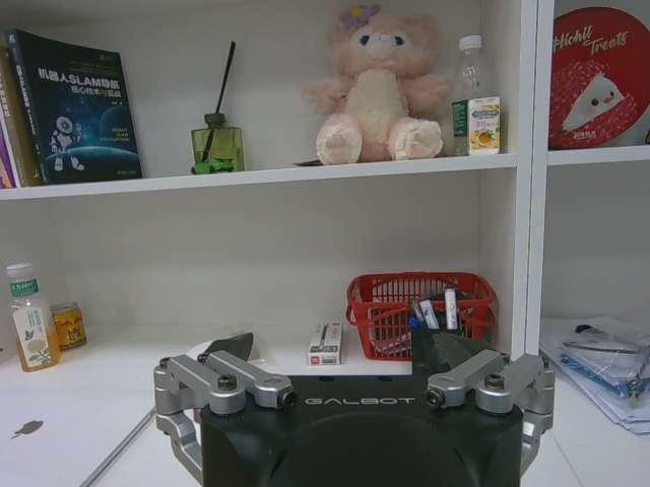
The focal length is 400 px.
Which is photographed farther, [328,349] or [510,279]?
[328,349]

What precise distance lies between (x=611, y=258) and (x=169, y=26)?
3.219 feet

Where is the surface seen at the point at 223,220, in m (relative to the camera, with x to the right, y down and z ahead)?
(-0.228, -0.071, 0.903)

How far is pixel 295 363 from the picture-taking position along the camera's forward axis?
0.75 meters

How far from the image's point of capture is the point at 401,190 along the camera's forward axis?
2.718 ft

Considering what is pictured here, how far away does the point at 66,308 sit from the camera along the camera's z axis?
0.82 meters

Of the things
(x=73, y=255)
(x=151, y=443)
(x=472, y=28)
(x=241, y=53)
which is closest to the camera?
(x=151, y=443)

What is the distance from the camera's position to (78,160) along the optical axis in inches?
30.26

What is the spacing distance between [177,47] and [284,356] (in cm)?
65.4

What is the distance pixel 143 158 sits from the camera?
89.0 centimetres

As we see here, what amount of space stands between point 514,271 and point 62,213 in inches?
38.16

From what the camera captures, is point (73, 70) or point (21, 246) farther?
point (21, 246)

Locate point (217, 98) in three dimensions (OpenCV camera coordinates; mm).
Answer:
(-225, -317, 838)

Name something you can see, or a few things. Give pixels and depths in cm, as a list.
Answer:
- dark book [76,107]: 76.7 cm

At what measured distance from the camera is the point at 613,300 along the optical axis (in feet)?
2.64

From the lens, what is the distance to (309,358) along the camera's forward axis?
73.1 cm

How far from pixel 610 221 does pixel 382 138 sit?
47.5 cm

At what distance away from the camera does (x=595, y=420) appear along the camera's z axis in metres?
0.53
